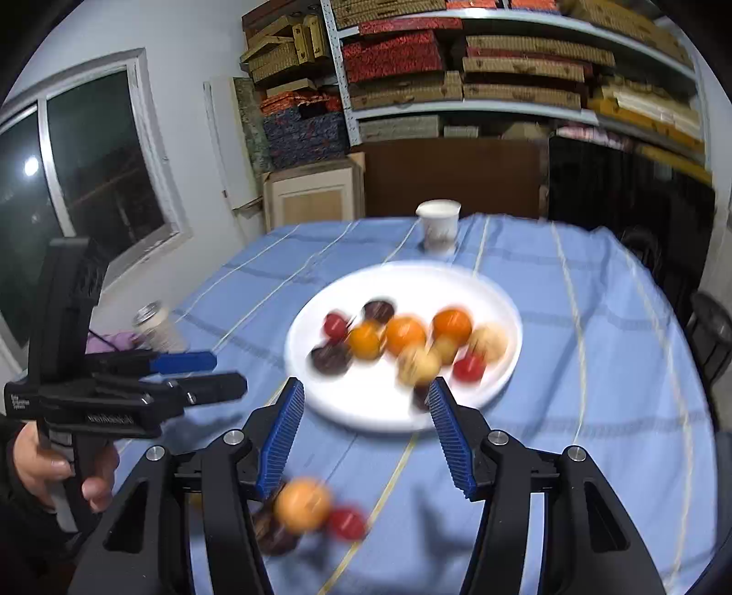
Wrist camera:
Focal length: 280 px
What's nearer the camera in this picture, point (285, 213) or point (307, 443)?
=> point (307, 443)
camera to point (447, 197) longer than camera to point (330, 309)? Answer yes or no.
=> yes
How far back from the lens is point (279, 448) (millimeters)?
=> 80
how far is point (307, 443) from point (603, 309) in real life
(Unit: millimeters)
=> 382
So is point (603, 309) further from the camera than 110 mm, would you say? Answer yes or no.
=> yes
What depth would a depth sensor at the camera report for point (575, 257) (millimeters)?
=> 404
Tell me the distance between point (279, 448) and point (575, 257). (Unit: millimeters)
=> 538
